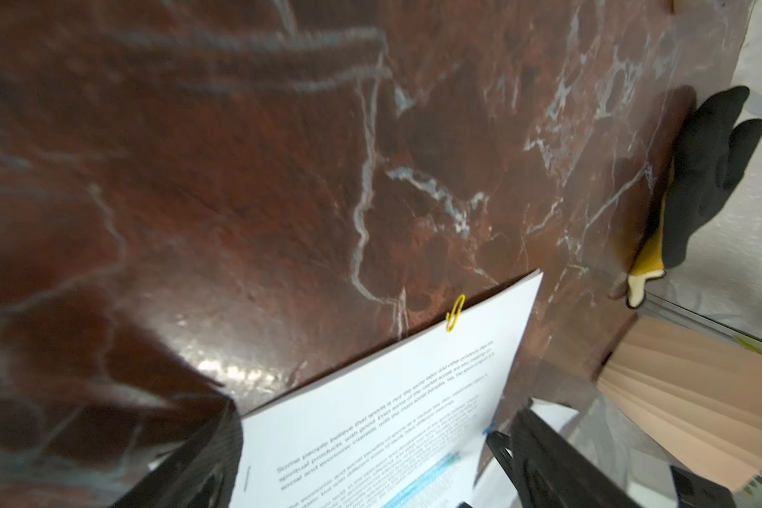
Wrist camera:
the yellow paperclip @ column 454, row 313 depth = 15.2 centimeters.
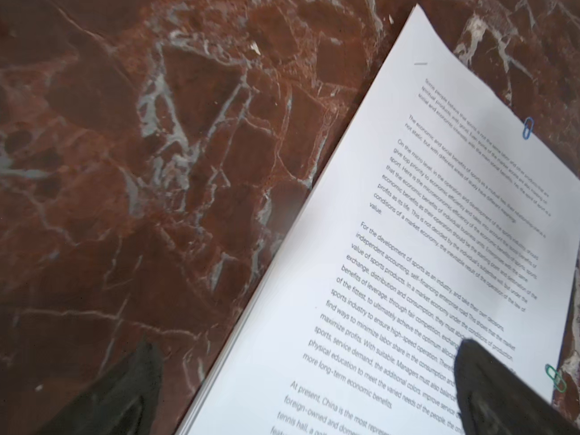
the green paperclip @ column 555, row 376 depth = 21.2 centimeters.
